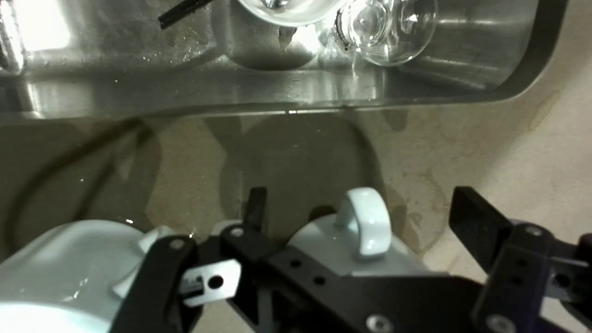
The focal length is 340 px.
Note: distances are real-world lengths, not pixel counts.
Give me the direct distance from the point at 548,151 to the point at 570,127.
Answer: approx 0.7 inches
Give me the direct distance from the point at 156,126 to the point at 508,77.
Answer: approx 8.2 inches
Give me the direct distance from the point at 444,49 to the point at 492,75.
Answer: approx 2.7 inches
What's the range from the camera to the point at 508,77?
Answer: Its depth is about 8.3 inches.
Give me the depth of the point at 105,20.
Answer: 12.4 inches or so.
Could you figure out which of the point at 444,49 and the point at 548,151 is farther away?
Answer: The point at 444,49 is further.
